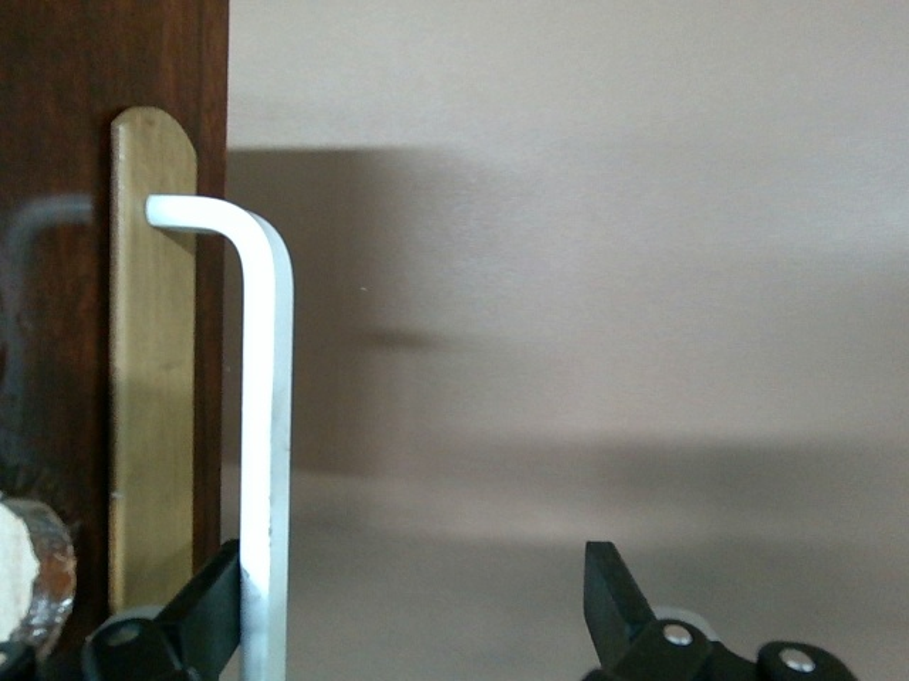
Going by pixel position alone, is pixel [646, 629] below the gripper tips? Yes
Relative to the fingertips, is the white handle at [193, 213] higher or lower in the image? Higher
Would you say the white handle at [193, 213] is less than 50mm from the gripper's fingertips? No
